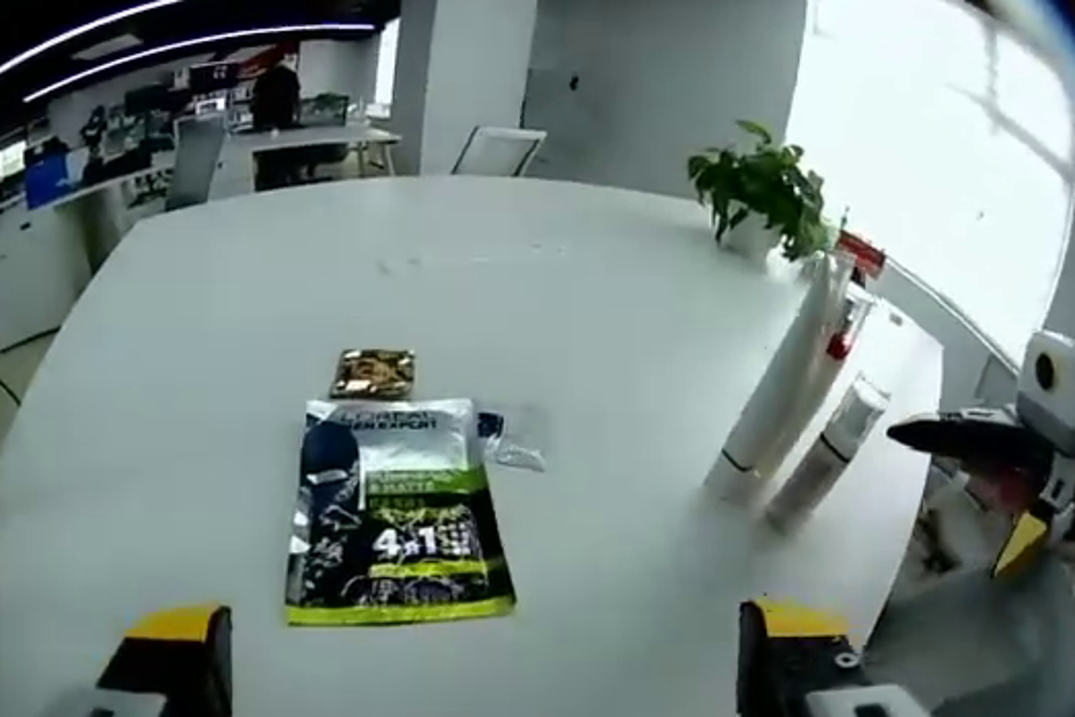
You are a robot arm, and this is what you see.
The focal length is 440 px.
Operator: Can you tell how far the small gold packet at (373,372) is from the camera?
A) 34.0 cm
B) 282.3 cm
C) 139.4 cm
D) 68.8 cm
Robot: A) 34.0 cm
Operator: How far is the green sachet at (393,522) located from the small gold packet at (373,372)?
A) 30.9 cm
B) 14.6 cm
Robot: B) 14.6 cm
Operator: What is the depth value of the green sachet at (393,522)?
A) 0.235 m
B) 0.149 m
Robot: A) 0.235 m
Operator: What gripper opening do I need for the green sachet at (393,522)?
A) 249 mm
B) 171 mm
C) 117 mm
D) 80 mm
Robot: C) 117 mm
